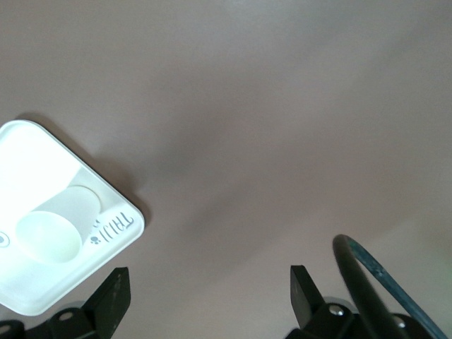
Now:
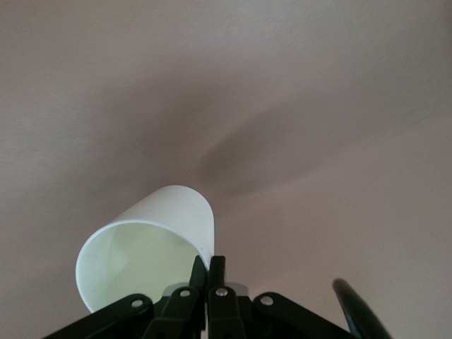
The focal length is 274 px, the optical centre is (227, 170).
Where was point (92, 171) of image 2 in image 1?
[222, 79]
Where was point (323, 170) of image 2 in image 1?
[418, 17]
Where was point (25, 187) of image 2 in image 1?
[172, 109]
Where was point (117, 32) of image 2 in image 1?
out of view
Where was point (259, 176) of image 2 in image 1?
[360, 42]
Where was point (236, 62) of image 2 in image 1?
out of view
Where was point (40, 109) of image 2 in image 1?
[175, 34]
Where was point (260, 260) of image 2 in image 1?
[373, 126]
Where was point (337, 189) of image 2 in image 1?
[434, 33]
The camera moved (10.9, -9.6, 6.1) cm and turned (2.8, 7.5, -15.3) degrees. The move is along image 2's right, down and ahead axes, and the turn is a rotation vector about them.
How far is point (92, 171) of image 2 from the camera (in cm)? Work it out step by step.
Match in image 1: (222, 79)
Lens distortion: small
With the camera's turn undone = (222, 79) rotated by (-2.8, -7.5, 15.3) degrees = (209, 90)
Disparity in x = 209 - 92 = 117 px
Pixels from centre = 209 - 227 = -18 px
Depth = (focal length · move right - pixels from centre · move ahead) / disparity = (274 · 10.9 - (-18) · 6.1) / 117 = (2986.6 - (-109.8)) / 117 = 3096.4 / 117 = 26.5 cm
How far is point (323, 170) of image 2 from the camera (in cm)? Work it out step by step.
Match in image 1: (418, 17)
Lens distortion: small
With the camera's turn undone = (418, 17) rotated by (-2.8, -7.5, 15.3) degrees = (394, 91)
Disparity in y = 91 - 170 = -79 px
Pixels from centre = 91 - 170 = -79 px
Depth = (focal length · move down - pixels from centre · move ahead) / disparity = (274 · (-9.6) - (-79) · 6.1) / (-79) = (-2630.4 - (-481.9)) / (-79) = -2148.5 / (-79) = 27.2 cm
